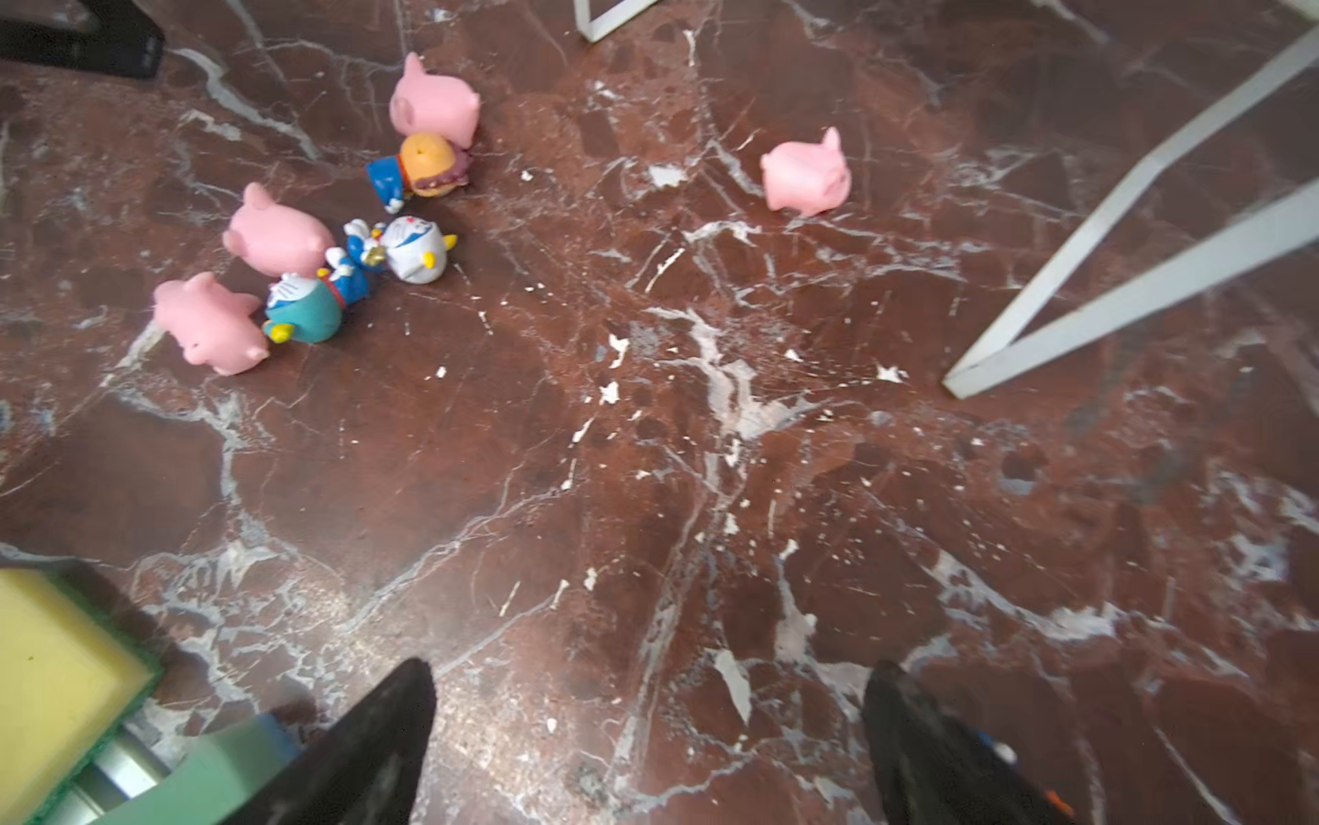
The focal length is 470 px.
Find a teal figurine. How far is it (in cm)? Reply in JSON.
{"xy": [304, 311], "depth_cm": 20.6}
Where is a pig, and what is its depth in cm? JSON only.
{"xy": [808, 179], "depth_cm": 24.0}
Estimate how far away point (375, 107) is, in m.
0.267
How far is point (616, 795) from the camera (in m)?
0.187
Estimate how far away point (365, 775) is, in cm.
7.2
